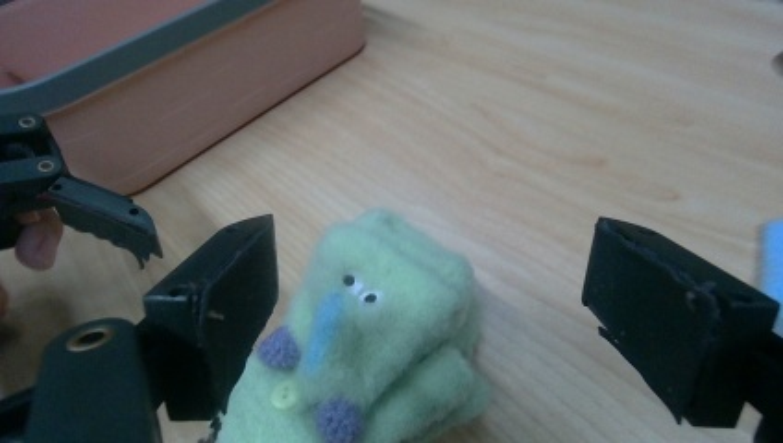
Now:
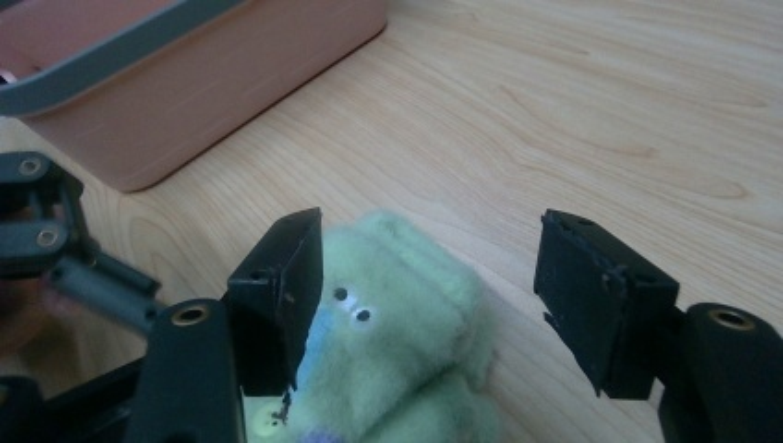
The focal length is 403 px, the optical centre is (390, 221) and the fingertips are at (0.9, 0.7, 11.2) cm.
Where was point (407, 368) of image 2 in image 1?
[411, 340]
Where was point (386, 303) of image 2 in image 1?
[391, 286]
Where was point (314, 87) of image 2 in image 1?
[298, 101]
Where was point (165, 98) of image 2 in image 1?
[158, 107]
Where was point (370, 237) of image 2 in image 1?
[371, 231]
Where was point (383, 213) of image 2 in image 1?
[380, 211]
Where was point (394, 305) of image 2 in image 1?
[398, 288]
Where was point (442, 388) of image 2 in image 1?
[440, 359]
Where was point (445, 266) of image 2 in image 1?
[440, 254]
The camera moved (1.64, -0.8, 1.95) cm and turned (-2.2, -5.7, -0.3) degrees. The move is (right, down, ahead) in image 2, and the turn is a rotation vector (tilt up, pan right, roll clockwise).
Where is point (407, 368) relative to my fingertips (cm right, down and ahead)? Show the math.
In image 1: (411, 340)
Lens distortion: small
With the camera's turn undone = (411, 340) rotated by (2.2, 5.7, 0.3) degrees = (451, 325)
Shift in x = 451 - 407 = 44 px
Pixels from centre = 451 - 390 = 61 px
Depth = (focal length * move right - pixels from centre * move ahead) / shift = (403 * 1.64 - 61 * 1.95) / 44 = (660.92 - 118.95) / 44 = 541.97 / 44 = 12.3 cm
Right of the camera = (x - centre x) * depth / focal length = (407 - 390) * 12.3 / 403 = 0.5 cm
Down from the camera = (y - centre y) * depth / focal length = (368 - 221) * 12.3 / 403 = 4.5 cm
Offset = (right, down, depth) - fingertips = (0.5, 4.5, 12.3) - (0.9, 0.7, 11.2) = (-0.4, 3.8, 1.1) cm
Between the fingers? no
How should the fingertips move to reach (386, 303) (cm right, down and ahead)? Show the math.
In image 1: (391, 286)
Lens distortion: small
With the camera's turn undone = (391, 286) rotated by (2.2, 5.7, 0.3) degrees = (431, 271)
Shift in x = 431 - 386 = 45 px
Pixels from centre = 431 - 390 = 41 px
Depth = (focal length * move right - pixels from centre * move ahead) / shift = (403 * 1.64 - 41 * 1.95) / 45 = (660.92 - 79.95) / 45 = 580.97 / 45 = 12.9 cm
Right of the camera = (x - centre x) * depth / focal length = (386 - 390) * 12.9 / 403 = -0.1 cm
Down from the camera = (y - centre y) * depth / focal length = (303 - 221) * 12.9 / 403 = 2.6 cm
Offset = (right, down, depth) - fingertips = (-0.1, 2.6, 12.9) - (0.9, 0.7, 11.2) = (-1.0, 1.9, 1.7) cm
Between the fingers? no
